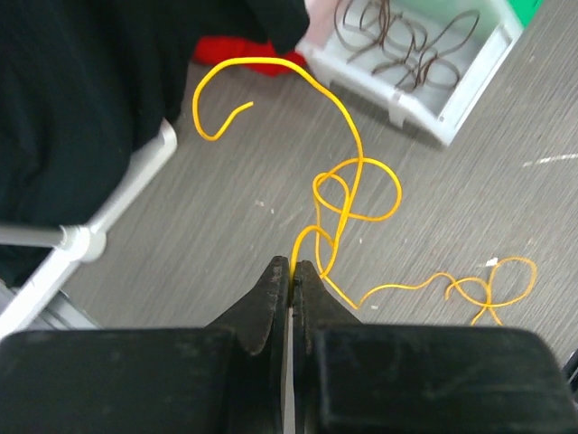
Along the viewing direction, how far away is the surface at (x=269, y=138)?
The surface at (x=269, y=138) sits about 43.9cm away.
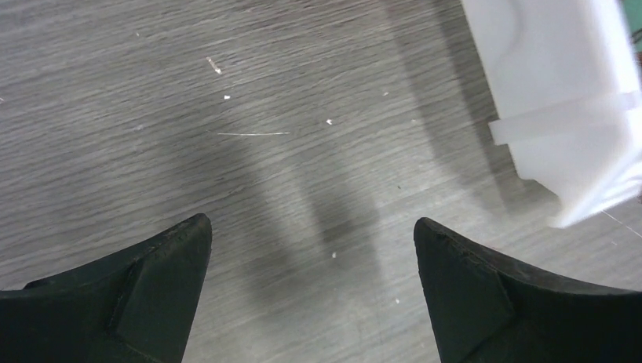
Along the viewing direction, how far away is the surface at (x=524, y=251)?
The surface at (x=524, y=251) sits about 20.4cm away.
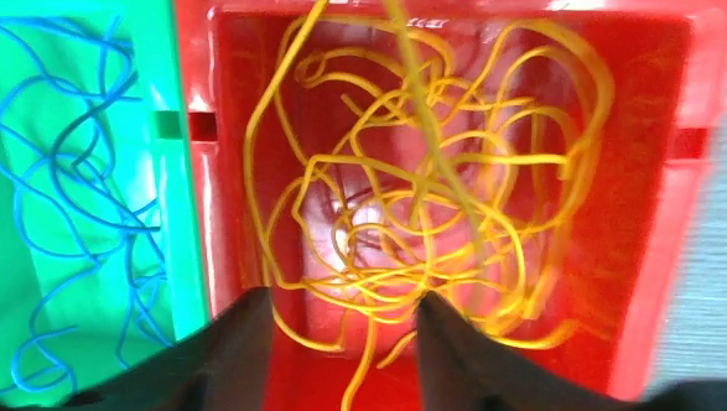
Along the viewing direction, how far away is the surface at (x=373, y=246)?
The surface at (x=373, y=246) sits about 21.0cm away.
